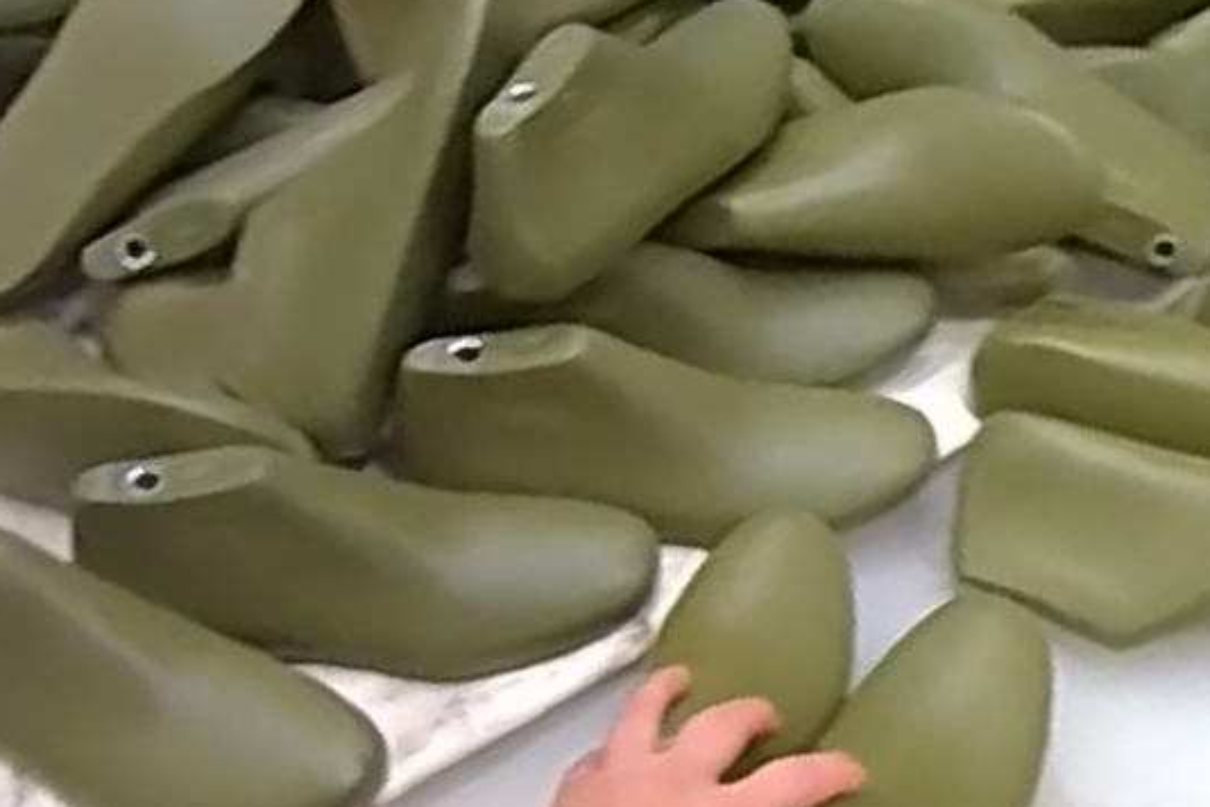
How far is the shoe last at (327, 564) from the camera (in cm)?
71.8
